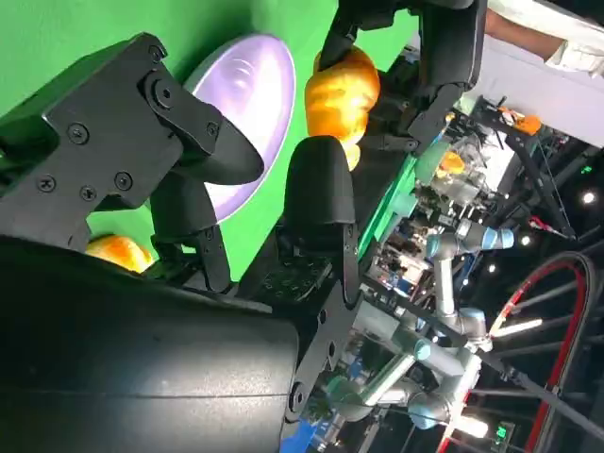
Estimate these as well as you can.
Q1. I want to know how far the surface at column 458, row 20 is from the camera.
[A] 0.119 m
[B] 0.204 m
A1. [B]

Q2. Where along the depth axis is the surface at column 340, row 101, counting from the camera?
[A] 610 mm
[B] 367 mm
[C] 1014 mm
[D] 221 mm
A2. [D]

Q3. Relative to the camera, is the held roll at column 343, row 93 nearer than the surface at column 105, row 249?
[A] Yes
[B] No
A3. [A]

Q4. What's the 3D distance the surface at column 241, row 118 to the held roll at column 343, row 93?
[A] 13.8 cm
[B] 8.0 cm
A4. [A]

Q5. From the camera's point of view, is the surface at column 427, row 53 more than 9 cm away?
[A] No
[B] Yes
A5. [B]

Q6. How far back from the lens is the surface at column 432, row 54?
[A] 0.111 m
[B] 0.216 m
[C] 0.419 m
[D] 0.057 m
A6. [B]

